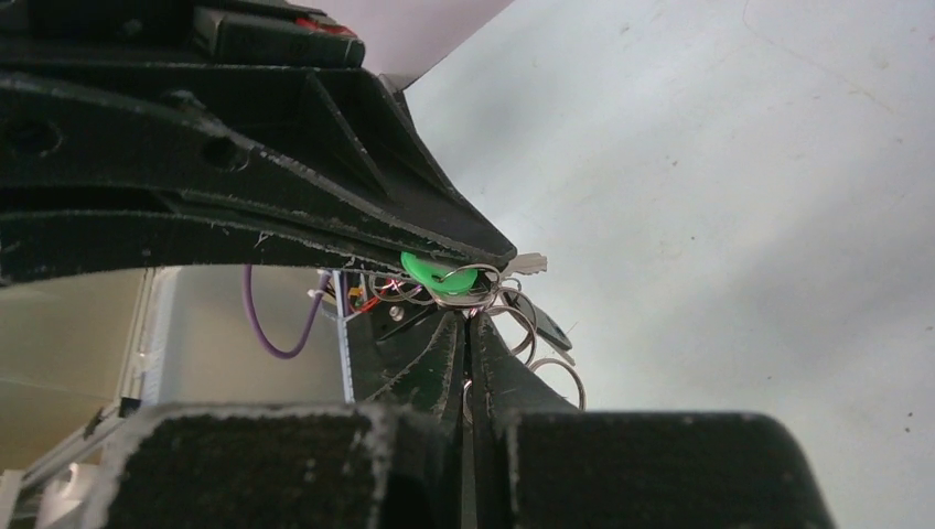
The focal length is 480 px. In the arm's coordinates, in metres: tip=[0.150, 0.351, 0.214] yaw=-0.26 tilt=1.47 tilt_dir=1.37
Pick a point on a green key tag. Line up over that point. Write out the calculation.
Green key tag: at (427, 272)
Going straight down, the gripper lands at: (469, 320)
Error right in the image ≈ 0.003 m
Error up in the image ≈ 0.003 m
Image right, in the arm's axes = (cos(yaw), sin(yaw)) = (cos(-0.26), sin(-0.26)) = (0.966, -0.257)
Image up, in the arm's axes = (-sin(yaw), cos(yaw)) = (0.257, 0.966)
Move = error right · image right + error up · image up = 0.003 · (0.966, -0.257) + 0.003 · (0.257, 0.966) = (0.004, 0.002) m
Target = tip + move = (0.150, 0.351) + (0.004, 0.002) = (0.154, 0.353) m
Distance to move = √(0.004² + 0.002²) = 0.004 m
Lined up already (within 0.02 m)? 0.004 < 0.02, so yes
